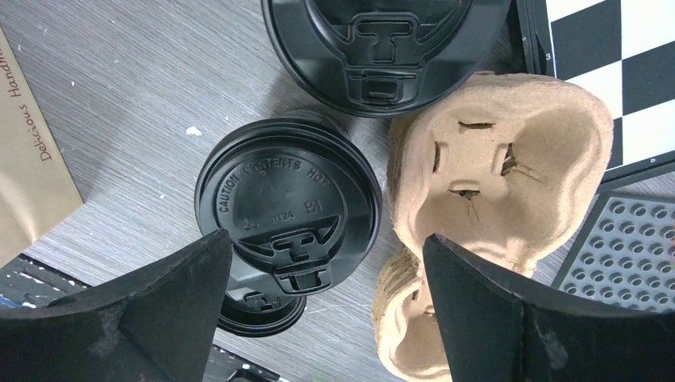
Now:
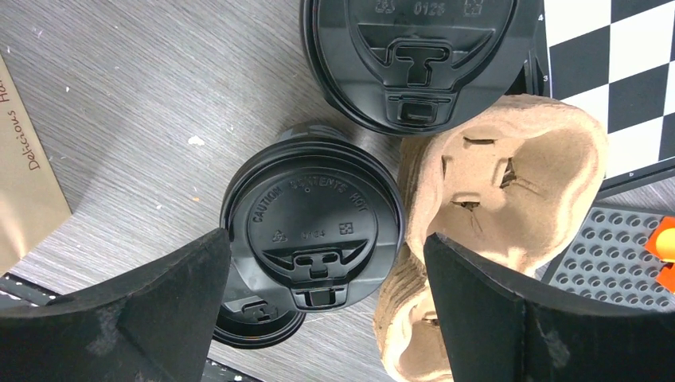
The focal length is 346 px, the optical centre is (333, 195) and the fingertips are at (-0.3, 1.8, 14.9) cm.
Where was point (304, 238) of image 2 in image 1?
[274, 221]
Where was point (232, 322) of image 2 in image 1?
[236, 311]
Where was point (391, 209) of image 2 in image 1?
[357, 186]
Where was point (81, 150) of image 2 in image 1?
[88, 142]
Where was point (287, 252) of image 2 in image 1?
[265, 238]
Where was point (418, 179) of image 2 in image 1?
[401, 164]
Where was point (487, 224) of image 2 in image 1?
[485, 214]
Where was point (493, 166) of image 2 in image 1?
[492, 152]
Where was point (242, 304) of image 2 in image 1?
[243, 293]
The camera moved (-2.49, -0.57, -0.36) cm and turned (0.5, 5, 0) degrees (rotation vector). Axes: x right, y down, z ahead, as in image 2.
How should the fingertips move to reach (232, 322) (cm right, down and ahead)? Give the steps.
Same point in image 1: (236, 311)
Lens distortion: small
Without the rotation = (236, 311) rotated by (-0.5, -5, 0) degrees = (202, 318)
Shift in x = 202 − 232 = -30 px
Pixels from centre = 202 − 333 = -131 px
Depth = (focal length × move right − pixels from centre × move ahead) ÷ shift = (346 × (-2.49) − (-131) × (-0.36)) ÷ (-30) = (-861.54 − 47.16) ÷ (-30) = -908.7 ÷ (-30) = 30.3 cm
Right of the camera ≈ -8.9 cm
Down from the camera ≈ 11.3 cm
From the fingertips = (right, down, depth) − fingertips = (-8.9, 11.3, 30.3) − (-0.3, 1.8, 14.9) = (-8.6, 9.5, 15.4) cm
Is that point where the fingertips would close? no
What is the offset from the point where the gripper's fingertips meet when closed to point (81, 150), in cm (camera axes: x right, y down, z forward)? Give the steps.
Same point in image 1: (88, 142)
Lens distortion: small
Without the rotation = (88, 142) rotated by (-0.5, -5, 0) degrees = (40, 141)
Shift in x = 40 − 81 = -41 px
Pixels from centre = 40 − 333 = -293 px
Depth = (focal length × move right − pixels from centre × move ahead) ÷ shift = (346 × (-2.49) − (-293) × (-0.36)) ÷ (-41) = (-861.54 − 105.48) ÷ (-41) = -967.02 ÷ (-41) = 23.6 cm
Right of the camera ≈ -17.4 cm
Down from the camera ≈ -3.1 cm
From the fingertips = (right, down, depth) − fingertips = (-17.4, -3.1, 23.6) − (-0.3, 1.8, 14.9) = (-17.1, -4.9, 8.7) cm
Is that point where the fingertips would close? no
